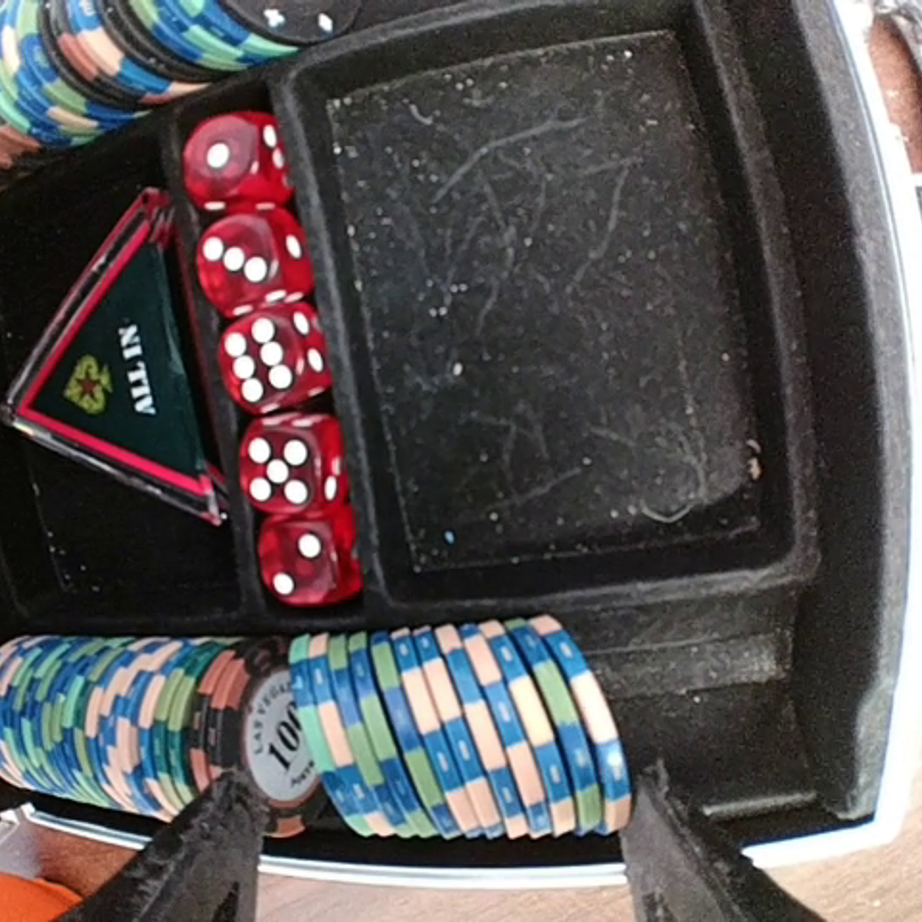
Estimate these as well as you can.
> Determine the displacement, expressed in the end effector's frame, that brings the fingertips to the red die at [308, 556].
23 millimeters to the left; 29 millimeters up; 31 millimeters forward
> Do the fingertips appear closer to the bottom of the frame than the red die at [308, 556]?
yes
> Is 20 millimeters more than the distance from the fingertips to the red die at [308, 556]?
no
